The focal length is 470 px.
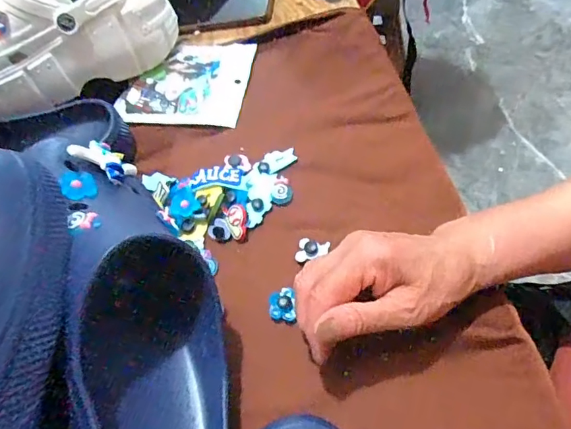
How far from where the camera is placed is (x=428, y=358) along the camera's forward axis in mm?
316

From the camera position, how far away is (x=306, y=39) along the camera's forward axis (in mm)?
514

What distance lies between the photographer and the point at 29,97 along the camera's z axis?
0.491 m

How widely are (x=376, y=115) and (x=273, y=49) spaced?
0.148 metres

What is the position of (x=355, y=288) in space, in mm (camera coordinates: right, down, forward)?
(41, 44, 279)

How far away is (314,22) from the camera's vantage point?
52.3cm

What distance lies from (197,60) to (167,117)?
76 mm

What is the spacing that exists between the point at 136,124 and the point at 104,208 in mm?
209

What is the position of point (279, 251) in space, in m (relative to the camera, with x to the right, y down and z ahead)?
(-0.005, 0.030, 0.380)

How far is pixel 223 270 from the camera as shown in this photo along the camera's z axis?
1.233 ft

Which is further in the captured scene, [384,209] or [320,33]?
[320,33]

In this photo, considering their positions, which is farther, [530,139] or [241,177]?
[530,139]

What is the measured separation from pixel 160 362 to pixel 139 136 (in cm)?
26.3

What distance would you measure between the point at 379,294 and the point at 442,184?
14.0 centimetres

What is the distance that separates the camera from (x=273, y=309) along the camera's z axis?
34.4 centimetres

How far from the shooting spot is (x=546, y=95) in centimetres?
127.9

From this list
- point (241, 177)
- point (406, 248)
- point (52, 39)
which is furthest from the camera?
point (52, 39)

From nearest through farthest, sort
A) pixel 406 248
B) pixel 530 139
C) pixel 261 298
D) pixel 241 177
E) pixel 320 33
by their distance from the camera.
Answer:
pixel 406 248 < pixel 261 298 < pixel 241 177 < pixel 320 33 < pixel 530 139

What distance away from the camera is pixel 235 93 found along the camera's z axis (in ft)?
1.588

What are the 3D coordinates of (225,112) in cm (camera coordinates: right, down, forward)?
(-6.0, -10.2, 47.1)

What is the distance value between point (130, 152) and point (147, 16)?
0.136 metres

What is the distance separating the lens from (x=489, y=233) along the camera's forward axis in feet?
1.019

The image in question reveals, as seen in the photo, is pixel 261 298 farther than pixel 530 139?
No
